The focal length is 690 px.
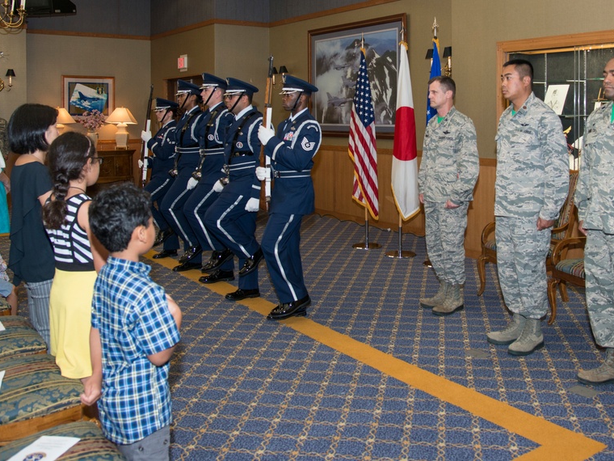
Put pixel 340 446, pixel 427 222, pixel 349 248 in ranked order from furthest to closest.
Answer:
pixel 349 248
pixel 427 222
pixel 340 446

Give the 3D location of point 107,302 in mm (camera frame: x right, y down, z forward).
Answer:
(-595, 213, 2087)

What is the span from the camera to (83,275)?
9.22 ft

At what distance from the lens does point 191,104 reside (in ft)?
23.6

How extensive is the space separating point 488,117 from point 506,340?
3.19 metres

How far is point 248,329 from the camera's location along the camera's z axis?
4.85 metres

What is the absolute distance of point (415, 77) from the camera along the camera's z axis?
28.8 ft

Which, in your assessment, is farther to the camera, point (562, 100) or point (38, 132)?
point (562, 100)

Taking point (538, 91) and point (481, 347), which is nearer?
point (481, 347)

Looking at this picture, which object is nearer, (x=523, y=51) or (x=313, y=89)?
(x=313, y=89)

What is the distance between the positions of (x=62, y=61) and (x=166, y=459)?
12.3 meters

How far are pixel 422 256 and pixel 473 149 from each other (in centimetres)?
262

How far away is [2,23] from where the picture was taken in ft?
38.4

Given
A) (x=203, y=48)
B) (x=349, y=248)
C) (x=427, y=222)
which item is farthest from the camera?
(x=203, y=48)

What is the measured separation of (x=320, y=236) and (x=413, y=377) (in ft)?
16.3

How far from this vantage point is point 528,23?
6.30 meters

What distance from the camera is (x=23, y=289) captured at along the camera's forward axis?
19.9 ft

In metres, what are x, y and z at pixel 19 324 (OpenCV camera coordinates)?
(-1.38, 0.45, 3.37)

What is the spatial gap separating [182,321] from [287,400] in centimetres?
161

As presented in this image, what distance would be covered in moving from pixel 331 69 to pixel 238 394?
7257 millimetres

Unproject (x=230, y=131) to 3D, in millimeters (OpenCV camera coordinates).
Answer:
(-643, -836, 5880)

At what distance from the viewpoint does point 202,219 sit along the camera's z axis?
20.3 feet

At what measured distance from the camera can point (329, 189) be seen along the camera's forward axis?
10.4 metres
